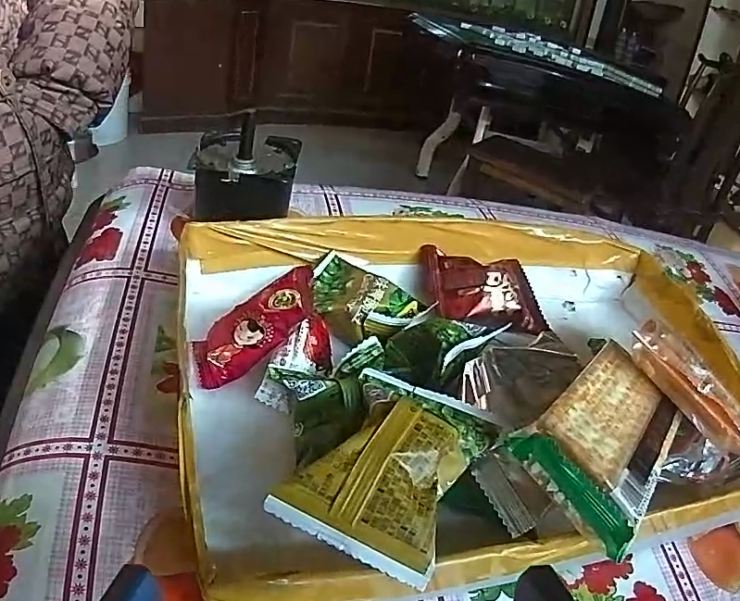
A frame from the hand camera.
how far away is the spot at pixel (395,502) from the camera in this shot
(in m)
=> 0.155
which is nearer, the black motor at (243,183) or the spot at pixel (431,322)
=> spot at pixel (431,322)
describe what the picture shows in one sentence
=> a shallow box edged with yellow tape holds a pile of small wrapped snacks on a flowery tablecloth, with a person in a patterned coat at the left and more furniture behind.
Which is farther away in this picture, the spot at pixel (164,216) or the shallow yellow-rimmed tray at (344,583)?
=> spot at pixel (164,216)
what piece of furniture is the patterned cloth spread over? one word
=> table
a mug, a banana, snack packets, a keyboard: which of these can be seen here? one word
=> packets
